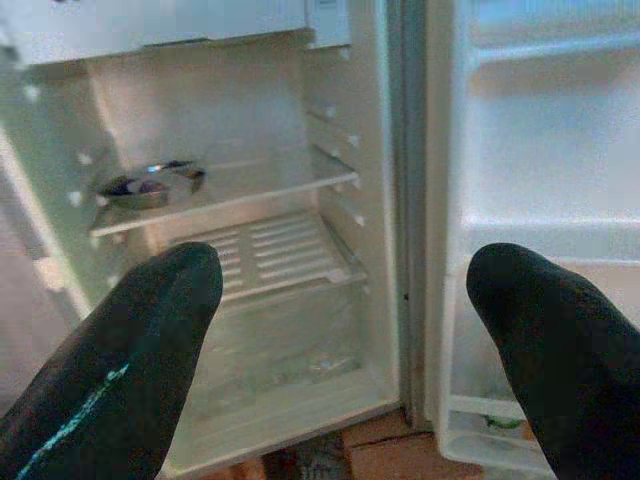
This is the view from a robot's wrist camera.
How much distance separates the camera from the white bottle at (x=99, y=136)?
I don't see any white bottle in this image.
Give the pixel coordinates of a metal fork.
I can't tell, because I don't see any metal fork.
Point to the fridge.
(x=229, y=200)
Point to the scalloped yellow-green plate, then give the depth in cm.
I don't see any scalloped yellow-green plate in this image.
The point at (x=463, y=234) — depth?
From the viewpoint of this photo, the point at (x=463, y=234) is 42.0 cm away.
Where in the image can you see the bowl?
(x=150, y=183)
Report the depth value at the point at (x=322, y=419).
Along the camera's viewing axis, the point at (x=322, y=419) is 66.8 cm out.
